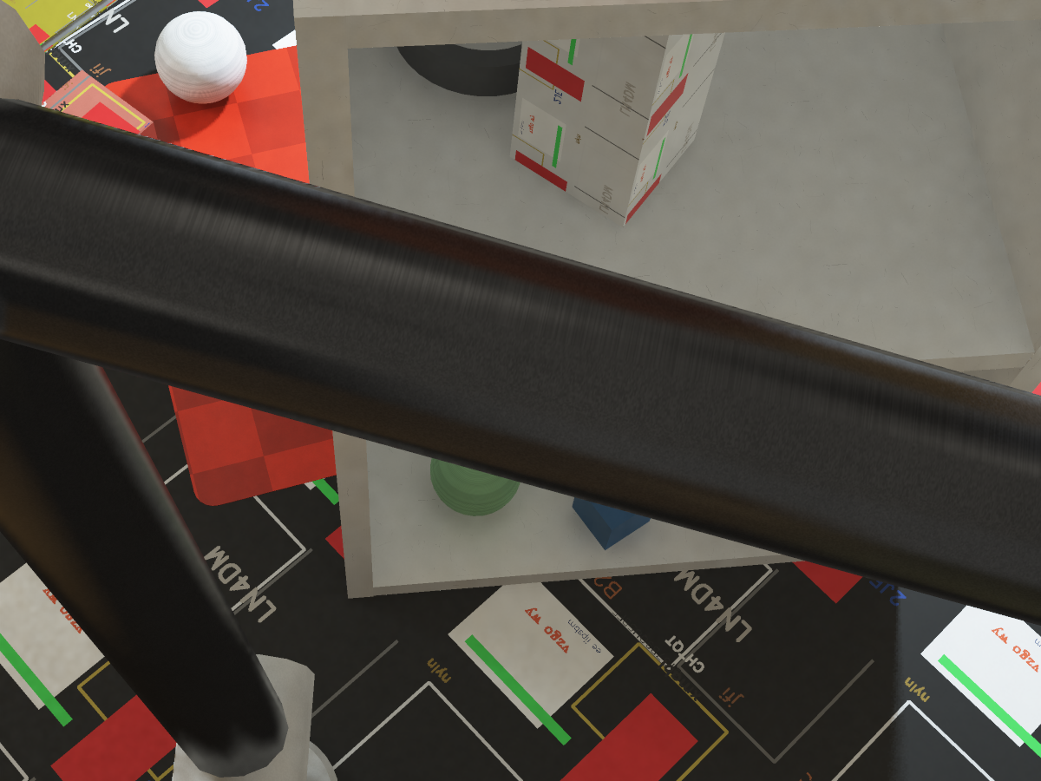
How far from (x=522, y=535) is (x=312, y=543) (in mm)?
132

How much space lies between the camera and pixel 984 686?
0.966 meters

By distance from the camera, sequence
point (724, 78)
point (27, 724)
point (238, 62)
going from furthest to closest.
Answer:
point (238, 62), point (27, 724), point (724, 78)

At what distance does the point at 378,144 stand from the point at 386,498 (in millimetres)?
278

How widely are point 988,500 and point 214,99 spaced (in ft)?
2.847

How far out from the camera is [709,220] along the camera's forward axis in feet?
2.519

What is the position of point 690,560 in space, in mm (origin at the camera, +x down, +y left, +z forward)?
(106, -107, 972)

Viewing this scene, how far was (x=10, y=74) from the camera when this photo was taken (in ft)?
1.047

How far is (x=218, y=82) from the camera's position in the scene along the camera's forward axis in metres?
1.079

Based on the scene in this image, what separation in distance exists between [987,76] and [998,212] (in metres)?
0.068

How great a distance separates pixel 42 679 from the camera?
0.927 m

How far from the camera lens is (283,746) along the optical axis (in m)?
0.725

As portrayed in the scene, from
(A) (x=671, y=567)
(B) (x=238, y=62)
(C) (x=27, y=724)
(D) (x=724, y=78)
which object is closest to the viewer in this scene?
(D) (x=724, y=78)

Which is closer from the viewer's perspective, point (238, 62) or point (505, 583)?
point (505, 583)

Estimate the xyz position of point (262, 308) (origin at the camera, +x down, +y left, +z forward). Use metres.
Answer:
(-0.016, 0.050, 0.303)

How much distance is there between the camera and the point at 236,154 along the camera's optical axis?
1101mm

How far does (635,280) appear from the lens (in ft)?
1.078

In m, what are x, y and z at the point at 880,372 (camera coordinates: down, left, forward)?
(-0.004, -0.075, 0.322)

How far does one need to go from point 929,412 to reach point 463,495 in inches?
24.82

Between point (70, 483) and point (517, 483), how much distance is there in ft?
1.802

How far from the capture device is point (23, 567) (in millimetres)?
957

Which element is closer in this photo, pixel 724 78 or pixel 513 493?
pixel 724 78

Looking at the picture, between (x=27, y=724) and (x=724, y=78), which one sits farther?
(x=27, y=724)
